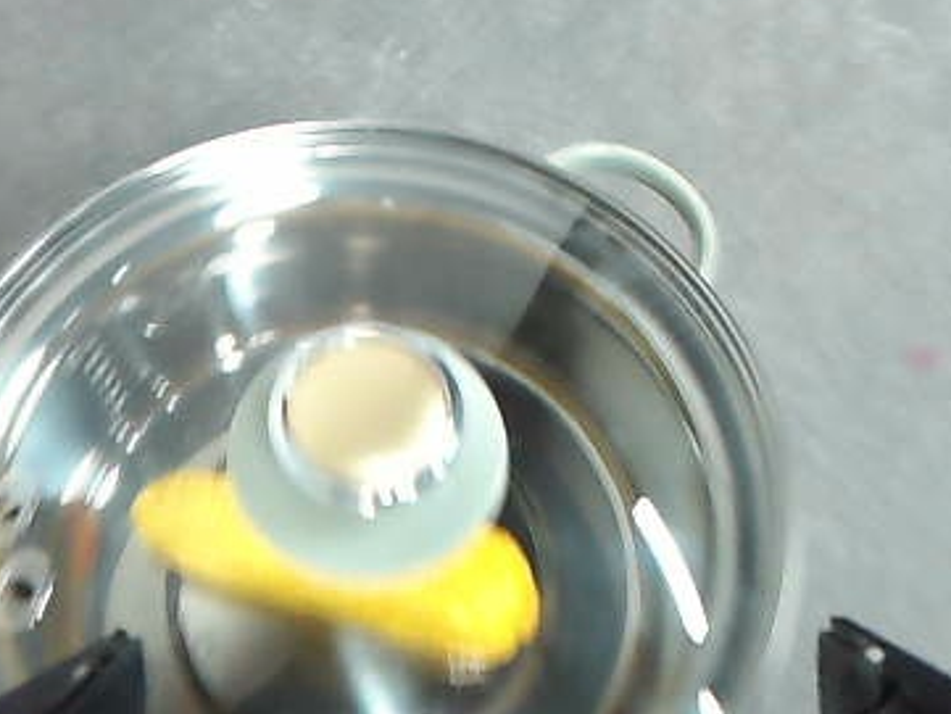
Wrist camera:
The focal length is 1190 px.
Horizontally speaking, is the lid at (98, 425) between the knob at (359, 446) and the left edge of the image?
Yes
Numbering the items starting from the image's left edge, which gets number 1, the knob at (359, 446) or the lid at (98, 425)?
The lid
